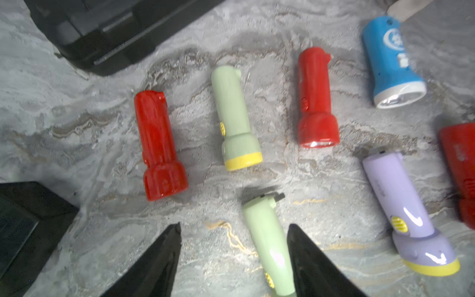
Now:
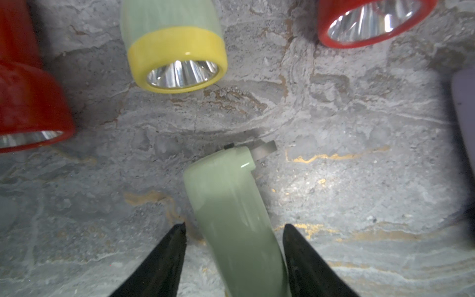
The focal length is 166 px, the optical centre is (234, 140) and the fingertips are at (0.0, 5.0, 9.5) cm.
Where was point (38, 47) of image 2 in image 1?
[174, 149]
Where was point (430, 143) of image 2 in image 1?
[360, 193]
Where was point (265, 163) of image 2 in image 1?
[279, 204]
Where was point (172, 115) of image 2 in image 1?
[231, 179]
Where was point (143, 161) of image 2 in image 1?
[216, 203]
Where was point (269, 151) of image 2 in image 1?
[281, 198]
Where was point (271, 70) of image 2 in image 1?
[278, 157]
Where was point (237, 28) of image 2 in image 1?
[262, 138]
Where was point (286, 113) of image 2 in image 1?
[287, 178]
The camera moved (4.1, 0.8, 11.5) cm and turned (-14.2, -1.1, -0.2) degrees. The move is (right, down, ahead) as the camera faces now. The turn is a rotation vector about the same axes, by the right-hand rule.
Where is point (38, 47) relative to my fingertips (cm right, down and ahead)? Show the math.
Match in image 1: (174, 149)
Lens distortion: small
Corrected for the turn = (174, 149) rotated by (14.2, 1.1, 0.2) degrees = (177, 107)
Parallax in x = 177 - 38 = 139 px
Pixels from centre = 177 - 234 = -57 px
Depth = (focal length × move right - pixels from centre × move ahead) / parallax = (166 × 4.1 - (-57) × 11.5) / 139 = (680.6 - (-655.5)) / 139 = 1336.1 / 139 = 9.6 cm
Right of the camera ≈ -11.4 cm
Down from the camera ≈ -5.1 cm
From the fingertips = (right, down, depth) - fingertips = (-11.4, -5.1, 9.6) - (0.0, 5.0, 9.5) = (-11.4, -10.1, 0.1) cm
If I closed now, would that point be between the fingertips? no
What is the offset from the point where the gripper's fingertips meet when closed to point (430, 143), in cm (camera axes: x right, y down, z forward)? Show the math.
Match in image 1: (360, 193)
Lens distortion: small
Corrected for the turn = (360, 193) rotated by (14.2, 1.1, 0.2) degrees = (359, 151)
Parallax in x = 359 - 430 = -71 px
Pixels from centre = 359 - 234 = 125 px
Depth = (focal length × move right - pixels from centre × move ahead) / parallax = (166 × 4.1 - 125 × 11.5) / (-71) = (680.6 - 1437.5) / (-71) = -756.9 / (-71) = 10.7 cm
Right of the camera = (x - centre x) × depth / focal length = (430 - 234) × 10.7 / 166 = 12.6 cm
Down from the camera = (y - centre y) × depth / focal length = (143 - 140) × 10.7 / 166 = 0.2 cm
From the fingertips = (right, down, depth) - fingertips = (12.6, 0.2, 10.7) - (0.0, 5.0, 9.5) = (12.6, -4.8, 1.2) cm
If I closed now, would that point be between the fingertips? no
